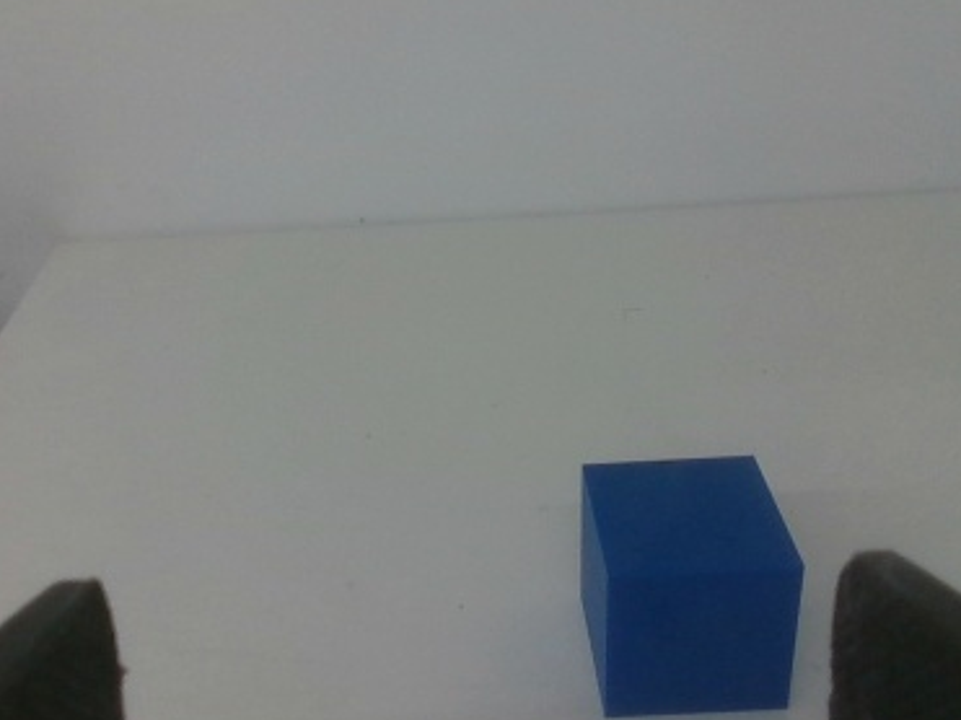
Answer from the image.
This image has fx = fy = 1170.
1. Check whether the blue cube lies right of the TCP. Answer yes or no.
yes
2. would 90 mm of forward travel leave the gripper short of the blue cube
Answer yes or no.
yes
